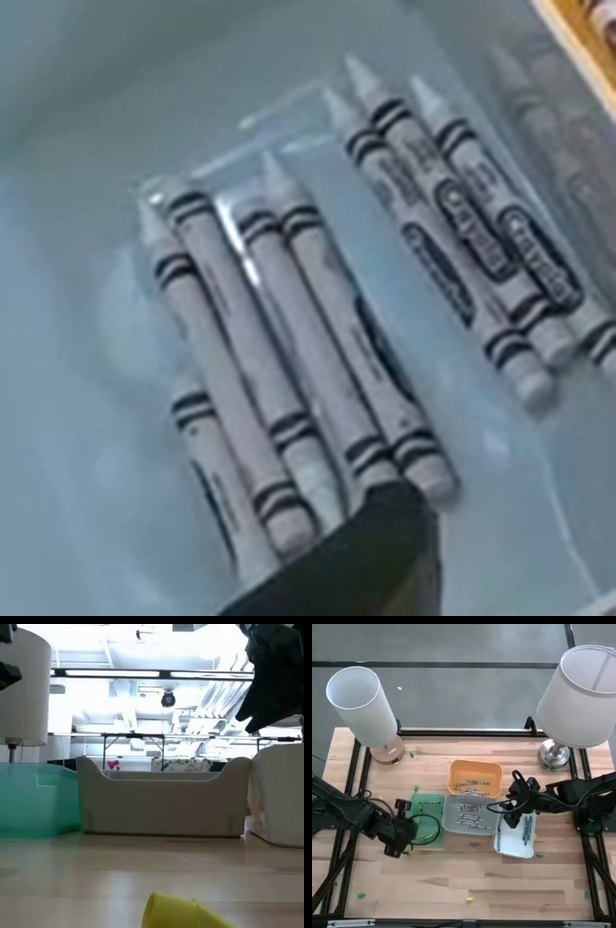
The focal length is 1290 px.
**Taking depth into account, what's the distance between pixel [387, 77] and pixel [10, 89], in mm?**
Somewhere around 87mm.

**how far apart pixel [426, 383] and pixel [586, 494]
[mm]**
Close to 42mm.

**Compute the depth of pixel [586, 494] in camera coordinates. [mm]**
Roughly 250mm from the viewpoint.

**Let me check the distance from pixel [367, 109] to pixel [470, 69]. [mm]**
approx 29mm

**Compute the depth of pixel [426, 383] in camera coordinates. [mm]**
Its depth is about 271mm.

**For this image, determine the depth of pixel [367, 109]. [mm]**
Its depth is about 302mm.

